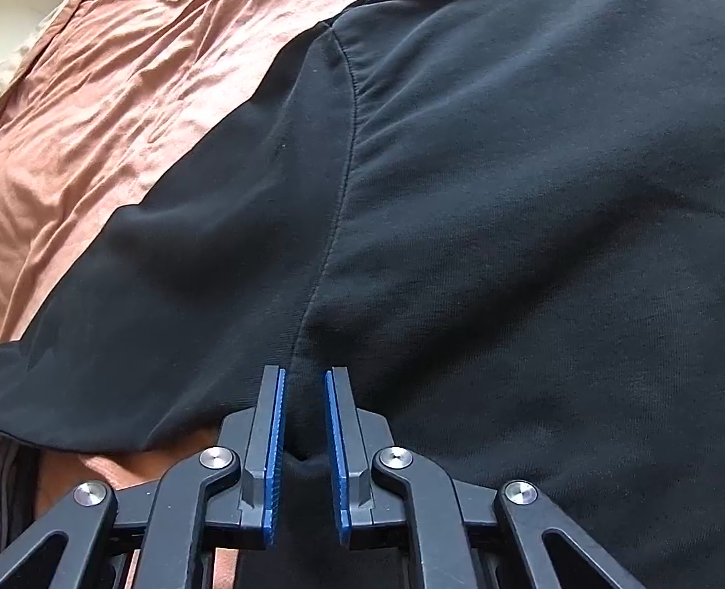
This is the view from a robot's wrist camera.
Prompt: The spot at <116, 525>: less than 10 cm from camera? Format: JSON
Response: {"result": true}

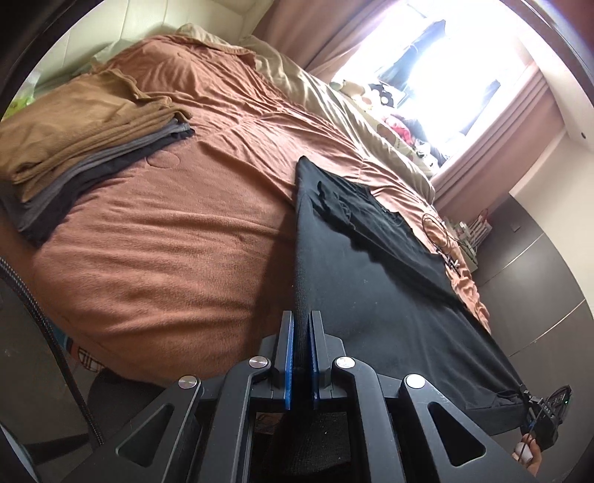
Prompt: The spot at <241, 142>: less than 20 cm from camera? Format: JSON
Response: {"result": false}

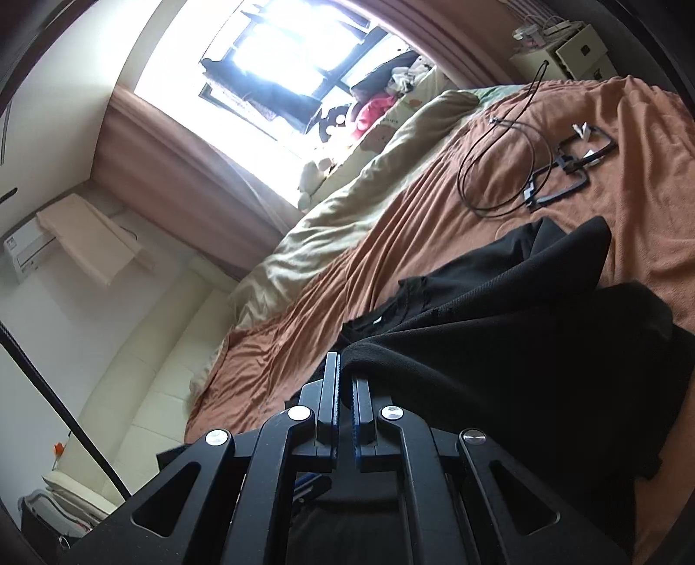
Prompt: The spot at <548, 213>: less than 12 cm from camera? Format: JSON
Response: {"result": false}

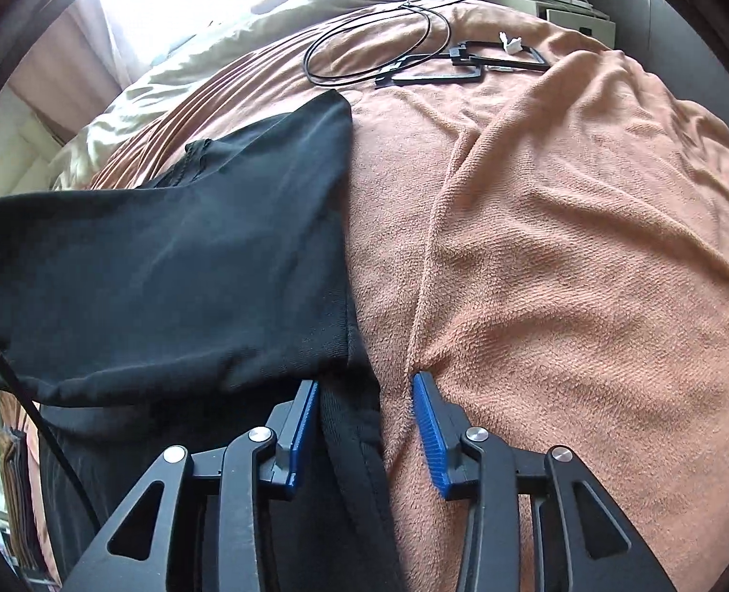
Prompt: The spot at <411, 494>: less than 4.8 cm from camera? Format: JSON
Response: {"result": false}

